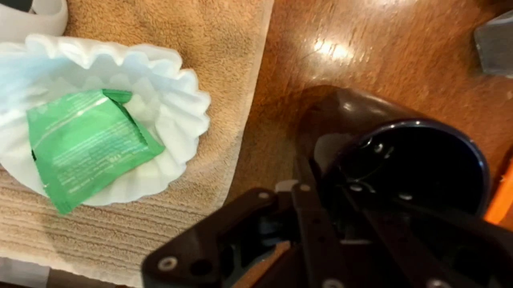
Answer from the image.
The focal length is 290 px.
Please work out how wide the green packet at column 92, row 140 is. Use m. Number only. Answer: 0.083
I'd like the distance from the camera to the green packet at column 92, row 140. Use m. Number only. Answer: 0.222
